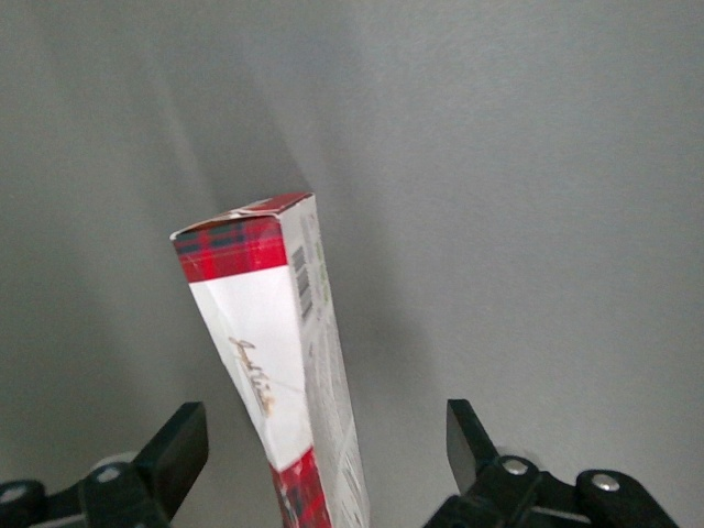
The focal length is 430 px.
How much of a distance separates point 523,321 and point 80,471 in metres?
0.309

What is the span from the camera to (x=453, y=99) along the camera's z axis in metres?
0.227

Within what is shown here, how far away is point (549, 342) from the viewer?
0.836ft

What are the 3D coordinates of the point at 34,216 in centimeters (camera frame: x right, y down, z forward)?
(-19.1, -3.2, 25.2)

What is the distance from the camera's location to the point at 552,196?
0.775 ft

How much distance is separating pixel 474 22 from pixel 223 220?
0.547 ft

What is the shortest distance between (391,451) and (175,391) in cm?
14.5

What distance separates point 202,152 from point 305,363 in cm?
14.4

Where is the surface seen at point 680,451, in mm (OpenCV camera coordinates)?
(204, 114, 266)

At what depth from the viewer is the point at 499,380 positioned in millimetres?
262

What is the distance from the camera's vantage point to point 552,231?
0.240 m

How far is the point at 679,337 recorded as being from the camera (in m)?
0.250

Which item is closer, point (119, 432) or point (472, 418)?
point (472, 418)

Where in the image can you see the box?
(281, 330)

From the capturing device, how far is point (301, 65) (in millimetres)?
227

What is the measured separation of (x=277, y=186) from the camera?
242 millimetres

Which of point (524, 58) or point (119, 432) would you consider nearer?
point (524, 58)

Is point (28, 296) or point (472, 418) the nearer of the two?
point (472, 418)
